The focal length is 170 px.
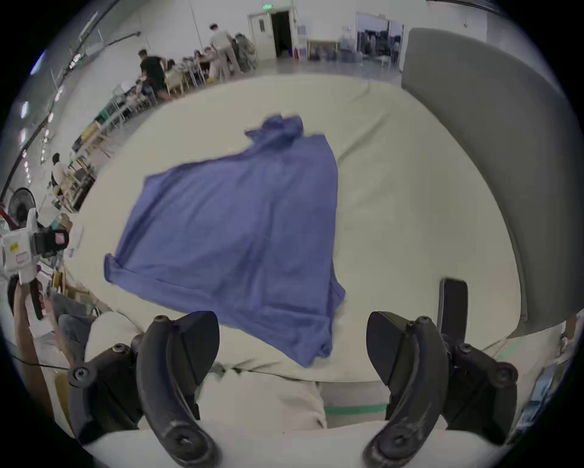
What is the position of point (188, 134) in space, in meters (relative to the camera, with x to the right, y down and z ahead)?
(-0.429, -0.414, 0.555)

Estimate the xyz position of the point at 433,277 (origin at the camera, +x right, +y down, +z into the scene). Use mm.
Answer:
(271, 82, 253)

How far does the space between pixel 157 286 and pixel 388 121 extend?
85.2 cm

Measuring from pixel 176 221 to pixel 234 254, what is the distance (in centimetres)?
18.6

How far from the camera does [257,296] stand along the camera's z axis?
0.260m

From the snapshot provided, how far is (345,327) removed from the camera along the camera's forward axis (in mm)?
238

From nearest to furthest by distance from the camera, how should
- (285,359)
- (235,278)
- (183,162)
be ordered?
(285,359), (235,278), (183,162)

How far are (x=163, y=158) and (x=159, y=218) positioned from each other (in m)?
0.320

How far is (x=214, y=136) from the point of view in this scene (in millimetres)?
500

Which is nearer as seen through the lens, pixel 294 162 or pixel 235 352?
pixel 235 352

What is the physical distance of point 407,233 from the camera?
29.5 centimetres

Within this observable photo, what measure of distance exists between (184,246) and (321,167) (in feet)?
1.142

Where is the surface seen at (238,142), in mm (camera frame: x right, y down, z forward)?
(-162, -279, 461)

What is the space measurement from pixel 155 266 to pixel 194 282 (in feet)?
0.386

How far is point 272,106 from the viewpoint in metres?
0.578

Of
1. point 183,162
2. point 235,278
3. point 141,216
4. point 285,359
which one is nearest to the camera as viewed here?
point 285,359

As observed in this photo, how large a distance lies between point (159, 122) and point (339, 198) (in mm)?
1263

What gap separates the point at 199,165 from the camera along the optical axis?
1.377 ft

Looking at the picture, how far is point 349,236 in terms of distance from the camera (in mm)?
302

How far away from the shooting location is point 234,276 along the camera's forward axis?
27.9 cm

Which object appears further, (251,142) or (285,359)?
(251,142)

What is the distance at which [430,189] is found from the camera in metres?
0.337

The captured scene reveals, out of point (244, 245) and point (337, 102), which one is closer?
point (244, 245)
